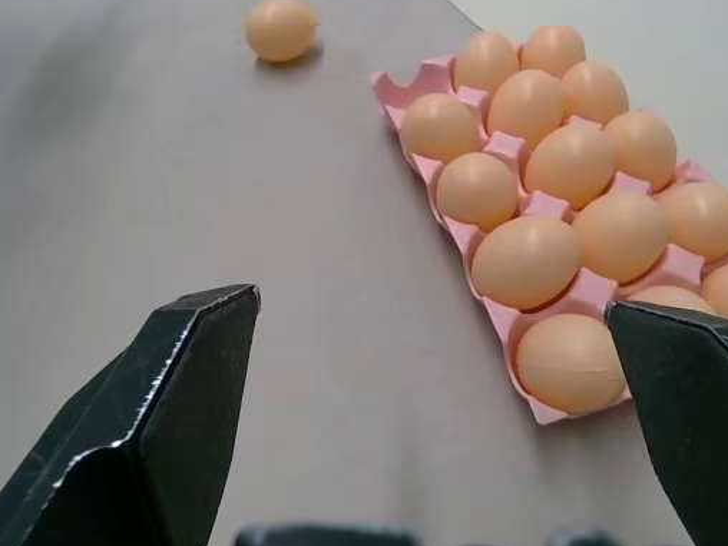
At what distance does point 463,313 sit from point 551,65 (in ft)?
0.570

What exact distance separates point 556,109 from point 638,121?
41mm

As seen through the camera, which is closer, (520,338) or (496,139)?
(520,338)

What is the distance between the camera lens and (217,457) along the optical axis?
0.258ft

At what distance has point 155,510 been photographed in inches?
2.40

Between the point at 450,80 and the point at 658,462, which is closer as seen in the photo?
the point at 658,462

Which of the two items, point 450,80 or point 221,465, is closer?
point 221,465

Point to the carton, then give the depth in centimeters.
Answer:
[512,318], 23.0 centimeters

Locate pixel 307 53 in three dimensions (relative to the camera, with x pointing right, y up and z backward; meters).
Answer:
(-0.040, 0.157, -0.407)

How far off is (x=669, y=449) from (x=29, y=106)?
40.9cm

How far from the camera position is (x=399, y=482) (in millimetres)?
214

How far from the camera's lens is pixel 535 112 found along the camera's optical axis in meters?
0.290

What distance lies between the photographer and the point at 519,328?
230 mm

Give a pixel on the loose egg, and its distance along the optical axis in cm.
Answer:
[281, 29], 36.3 cm

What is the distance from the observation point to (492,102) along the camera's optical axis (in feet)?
1.009

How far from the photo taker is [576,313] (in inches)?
9.14

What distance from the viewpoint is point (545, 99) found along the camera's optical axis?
0.291 meters

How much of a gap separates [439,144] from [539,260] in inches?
3.71

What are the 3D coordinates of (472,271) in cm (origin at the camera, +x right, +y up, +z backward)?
(4.8, 0.0, -24.8)
